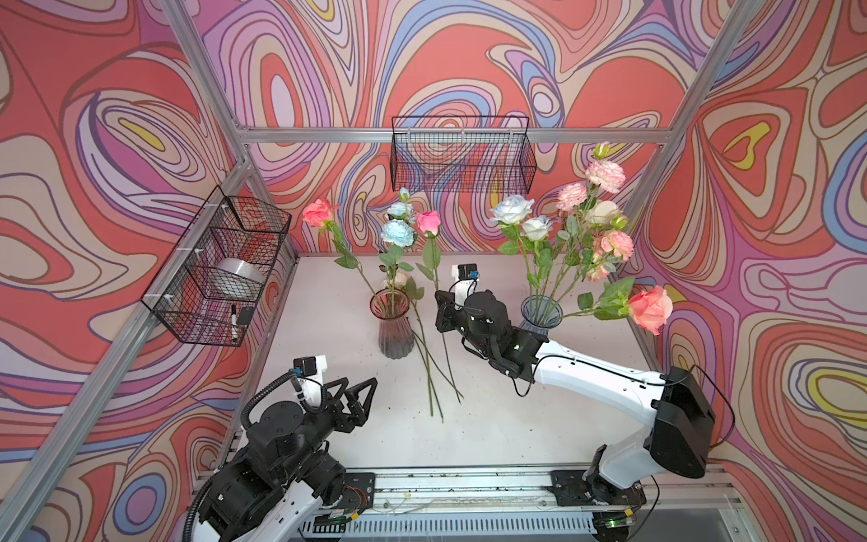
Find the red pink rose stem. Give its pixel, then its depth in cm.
(317, 213), 73.5 cm
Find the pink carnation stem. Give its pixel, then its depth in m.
(579, 198), 0.699 m
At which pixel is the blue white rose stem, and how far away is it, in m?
(534, 231), 0.744 m
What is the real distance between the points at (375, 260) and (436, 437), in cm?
46.6
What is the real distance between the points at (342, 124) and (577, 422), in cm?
101.3
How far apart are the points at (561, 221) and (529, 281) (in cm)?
15.6
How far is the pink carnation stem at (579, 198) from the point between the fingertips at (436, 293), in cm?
36.8
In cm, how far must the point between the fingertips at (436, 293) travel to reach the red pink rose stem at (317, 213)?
32.1
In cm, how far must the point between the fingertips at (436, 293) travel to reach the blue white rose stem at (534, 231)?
26.2
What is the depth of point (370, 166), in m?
1.016
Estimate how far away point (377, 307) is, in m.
0.845
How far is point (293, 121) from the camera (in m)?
0.906
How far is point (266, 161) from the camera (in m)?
0.985
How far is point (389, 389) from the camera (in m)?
0.918
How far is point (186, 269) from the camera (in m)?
0.685
